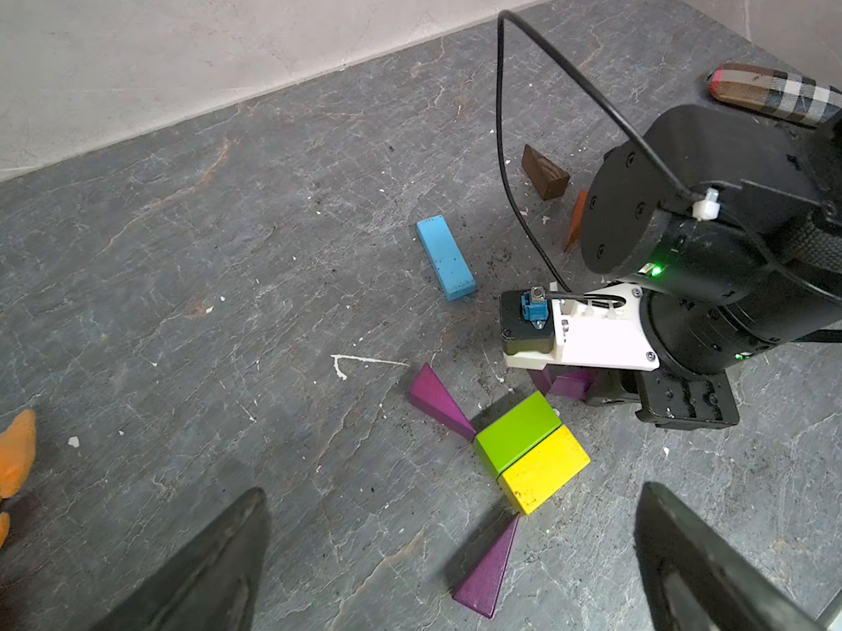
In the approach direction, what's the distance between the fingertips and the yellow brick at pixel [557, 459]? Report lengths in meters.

The yellow brick at pixel [557, 459] is 0.143 m ahead.

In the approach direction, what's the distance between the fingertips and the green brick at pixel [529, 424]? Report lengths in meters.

The green brick at pixel [529, 424] is 0.162 m ahead.

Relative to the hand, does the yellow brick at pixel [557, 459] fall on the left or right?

That's right.

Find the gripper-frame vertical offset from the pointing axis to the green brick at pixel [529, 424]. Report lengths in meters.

In the gripper's frame, the vertical correction needed to align with the green brick at pixel [529, 424] is 0.135 m down.

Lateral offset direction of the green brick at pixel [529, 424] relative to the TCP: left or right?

Pretty sure it's right.

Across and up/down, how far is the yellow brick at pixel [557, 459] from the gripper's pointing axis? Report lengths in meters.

In gripper coordinates, pointing the fingers straight at the yellow brick at pixel [557, 459] calls for a shift of 0.075 m right and 0.148 m down.

